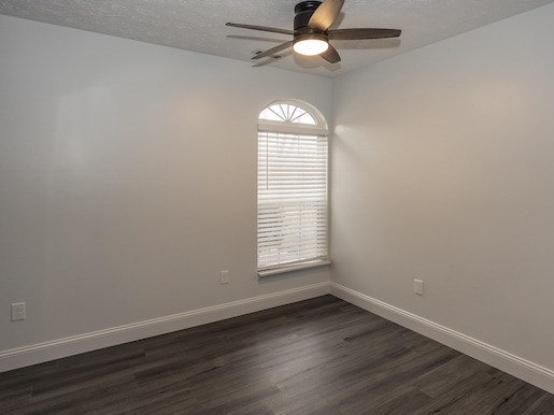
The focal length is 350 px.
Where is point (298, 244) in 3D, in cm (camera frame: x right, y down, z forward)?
(25, 43, 414)

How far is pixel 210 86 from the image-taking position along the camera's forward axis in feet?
11.2

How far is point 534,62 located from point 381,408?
8.37 ft

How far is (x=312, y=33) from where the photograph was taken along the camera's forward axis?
2103 mm

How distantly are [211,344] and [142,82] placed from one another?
2365 millimetres

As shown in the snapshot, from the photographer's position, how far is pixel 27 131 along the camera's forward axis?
2.70 meters

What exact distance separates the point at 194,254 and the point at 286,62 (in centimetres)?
213

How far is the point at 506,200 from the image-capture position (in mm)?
2613

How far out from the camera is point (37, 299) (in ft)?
9.21

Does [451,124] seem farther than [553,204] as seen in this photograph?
Yes

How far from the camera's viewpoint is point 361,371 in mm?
2681

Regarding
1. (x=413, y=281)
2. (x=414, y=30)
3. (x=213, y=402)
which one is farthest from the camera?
(x=413, y=281)

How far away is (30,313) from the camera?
9.14 feet

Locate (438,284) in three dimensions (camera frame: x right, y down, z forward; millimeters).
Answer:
(1436, 682, 3136)

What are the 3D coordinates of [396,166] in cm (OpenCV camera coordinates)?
(118, -41, 346)

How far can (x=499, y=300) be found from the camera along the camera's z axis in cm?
270

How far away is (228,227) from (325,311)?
1.38 metres

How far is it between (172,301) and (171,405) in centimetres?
116

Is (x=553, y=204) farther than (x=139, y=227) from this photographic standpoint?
No

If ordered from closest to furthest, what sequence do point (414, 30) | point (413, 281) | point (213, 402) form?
point (213, 402) → point (414, 30) → point (413, 281)

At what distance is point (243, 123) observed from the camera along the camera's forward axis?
3621mm

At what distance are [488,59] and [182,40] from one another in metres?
2.48

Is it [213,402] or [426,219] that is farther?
[426,219]
